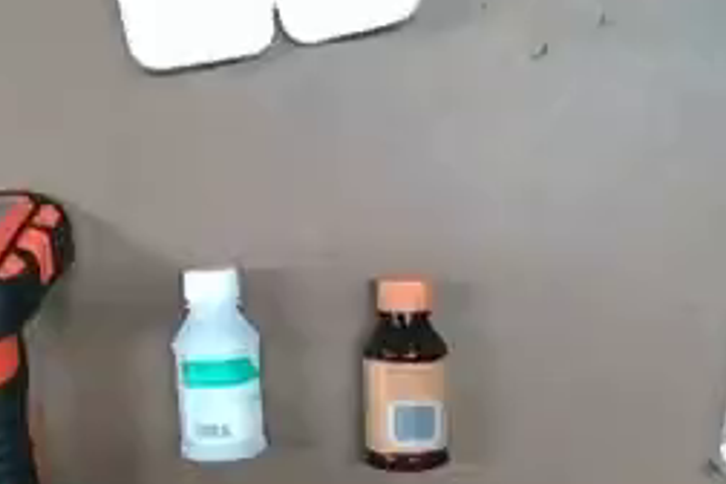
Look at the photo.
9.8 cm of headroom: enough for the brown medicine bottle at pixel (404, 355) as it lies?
yes

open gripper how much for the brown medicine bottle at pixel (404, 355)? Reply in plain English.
About 4 cm.

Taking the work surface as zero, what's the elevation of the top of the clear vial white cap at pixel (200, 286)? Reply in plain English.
Its top is 3 cm up.

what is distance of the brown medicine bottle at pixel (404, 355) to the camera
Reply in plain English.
Roughly 57 cm from the viewpoint.

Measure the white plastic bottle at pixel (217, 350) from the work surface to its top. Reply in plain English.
It stands 4 cm high.

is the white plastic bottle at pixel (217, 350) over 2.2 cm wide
yes

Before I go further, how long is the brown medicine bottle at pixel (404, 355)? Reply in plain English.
It comes to about 10 cm.

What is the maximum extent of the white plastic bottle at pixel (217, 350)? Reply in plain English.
It's about 10 cm long.

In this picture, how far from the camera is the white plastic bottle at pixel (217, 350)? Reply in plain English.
The camera is 57 cm from the white plastic bottle at pixel (217, 350).

